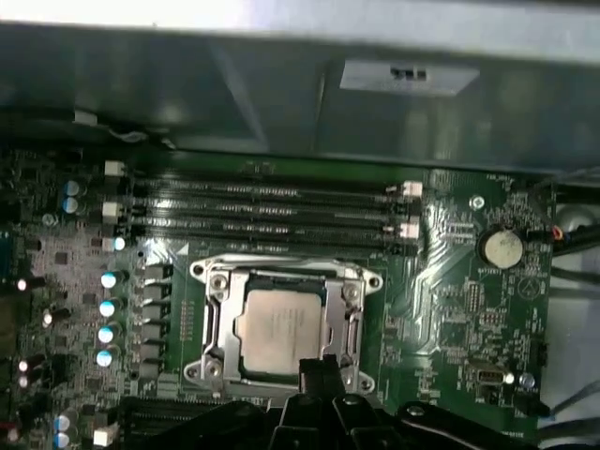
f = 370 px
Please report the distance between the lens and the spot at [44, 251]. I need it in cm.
19.9cm
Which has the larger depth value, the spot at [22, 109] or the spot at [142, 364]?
the spot at [142, 364]
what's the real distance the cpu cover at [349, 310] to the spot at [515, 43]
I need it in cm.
14.6cm
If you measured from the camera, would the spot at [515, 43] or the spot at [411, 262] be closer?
the spot at [515, 43]
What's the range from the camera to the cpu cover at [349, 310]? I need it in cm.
19.5cm
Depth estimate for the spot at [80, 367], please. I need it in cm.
20.0cm
